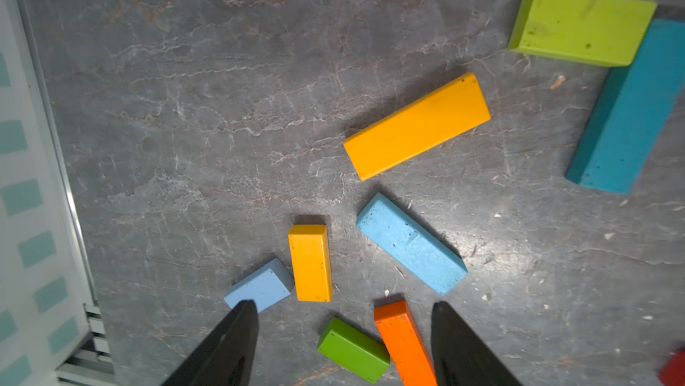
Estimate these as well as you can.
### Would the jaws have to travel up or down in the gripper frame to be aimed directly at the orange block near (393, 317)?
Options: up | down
down

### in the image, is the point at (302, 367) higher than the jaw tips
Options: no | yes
no

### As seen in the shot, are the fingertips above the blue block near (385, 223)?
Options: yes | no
no

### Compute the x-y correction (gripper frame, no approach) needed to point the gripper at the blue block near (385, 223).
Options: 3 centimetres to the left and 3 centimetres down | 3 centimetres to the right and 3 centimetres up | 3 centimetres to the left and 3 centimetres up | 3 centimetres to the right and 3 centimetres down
3 centimetres to the right and 3 centimetres down

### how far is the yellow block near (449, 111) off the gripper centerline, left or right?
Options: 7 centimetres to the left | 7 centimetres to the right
7 centimetres to the right

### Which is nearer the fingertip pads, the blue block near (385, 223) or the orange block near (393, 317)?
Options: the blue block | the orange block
the blue block

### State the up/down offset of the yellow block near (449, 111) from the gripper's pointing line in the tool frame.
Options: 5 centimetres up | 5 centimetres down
5 centimetres up

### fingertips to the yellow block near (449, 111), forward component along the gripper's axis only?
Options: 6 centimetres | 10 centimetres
10 centimetres

